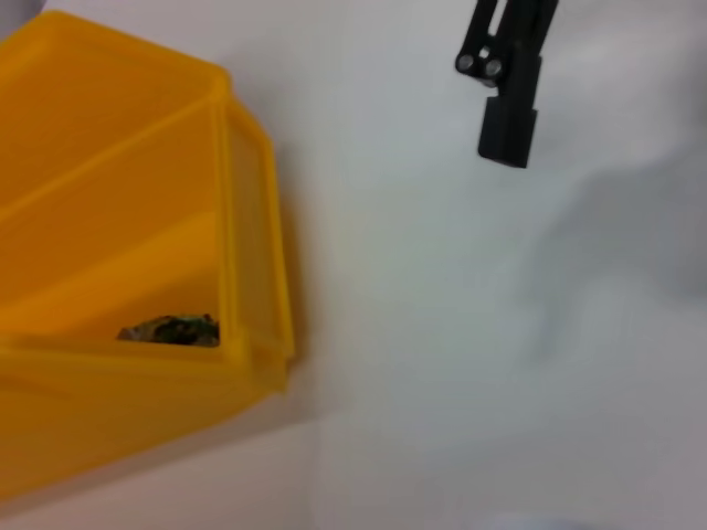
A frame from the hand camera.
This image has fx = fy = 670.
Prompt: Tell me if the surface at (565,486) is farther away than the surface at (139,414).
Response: no

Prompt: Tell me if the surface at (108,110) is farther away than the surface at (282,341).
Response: yes

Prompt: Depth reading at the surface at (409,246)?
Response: ~10.9 inches

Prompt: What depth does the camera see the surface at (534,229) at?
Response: ~9.9 inches

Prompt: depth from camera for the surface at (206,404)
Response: ~10.1 inches

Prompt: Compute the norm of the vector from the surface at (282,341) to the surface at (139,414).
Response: ~2.4 inches

